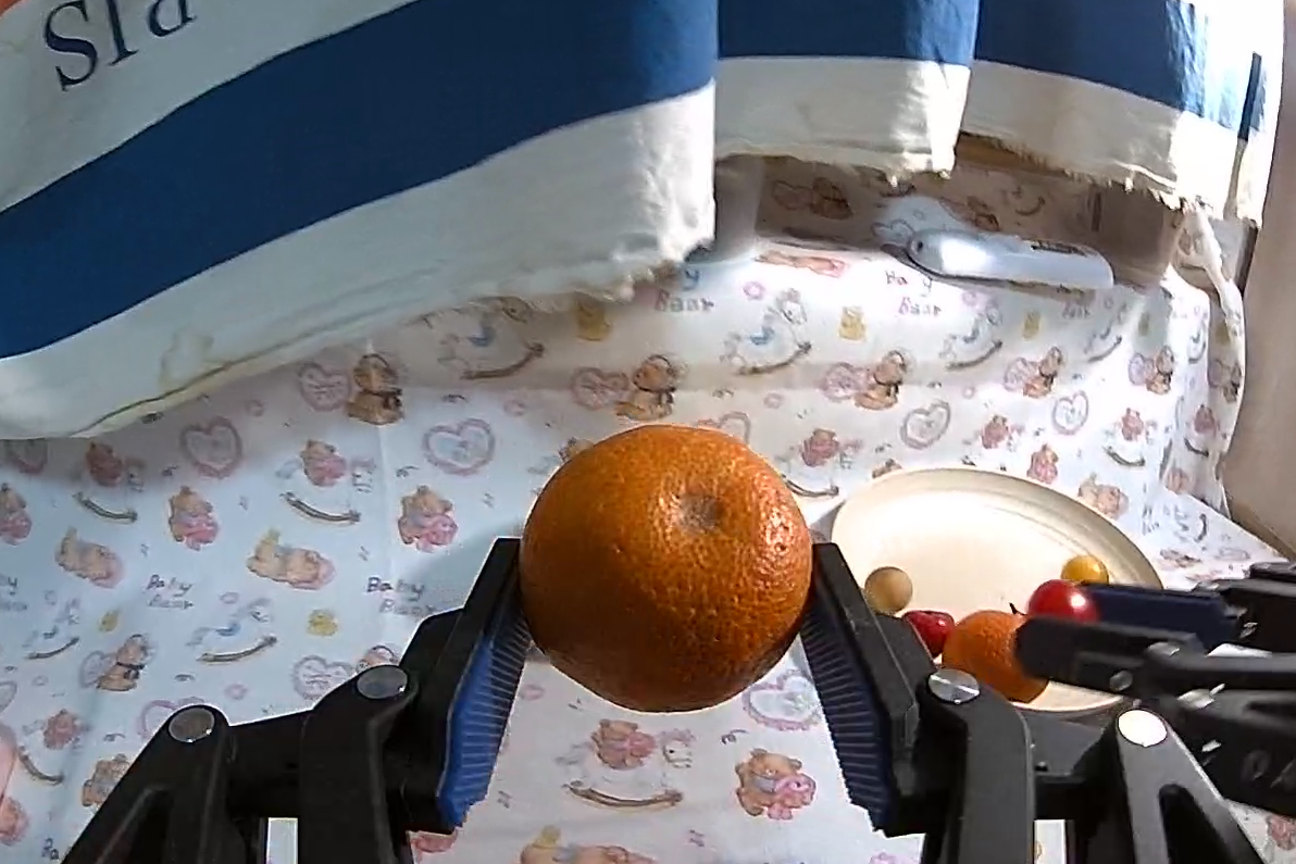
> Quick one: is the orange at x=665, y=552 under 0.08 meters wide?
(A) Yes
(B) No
(A)
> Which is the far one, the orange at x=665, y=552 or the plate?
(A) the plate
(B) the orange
(A)
